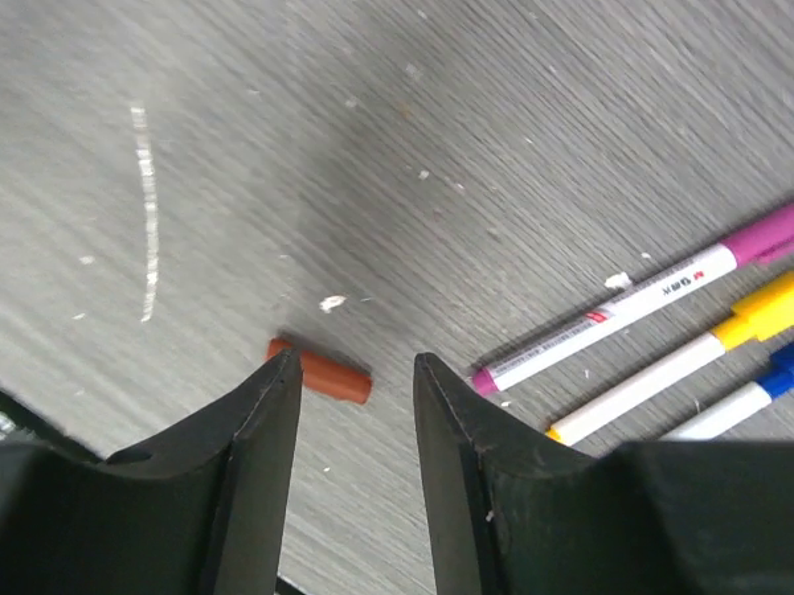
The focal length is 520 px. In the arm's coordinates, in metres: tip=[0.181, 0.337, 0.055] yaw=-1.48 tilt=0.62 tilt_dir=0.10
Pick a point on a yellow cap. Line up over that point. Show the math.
Yellow cap: pixel (762, 312)
Going straight down, the gripper lands at: (359, 313)
Gap right in the image ≈ 0.143 m
Gap up in the image ≈ 0.004 m
Image right, in the arm's axes = (cos(yaw), sin(yaw)) = (cos(-1.48), sin(-1.48)) = (0.091, -0.996)
Image up, in the arm's axes = (-sin(yaw), cos(yaw)) = (0.996, 0.091)
Move = gap right × image right + gap up × image up = 0.143 × (0.091, -0.996) + 0.004 × (0.996, 0.091) = (0.017, -0.142) m
New position = tip + move = (0.181, 0.337) + (0.017, -0.142) = (0.198, 0.195) m
Length of the move = √(0.017² + (-0.142)²) = 0.143 m
Lined up to begin with (within 0.02 m)? 0.143 ≥ 0.02, so no
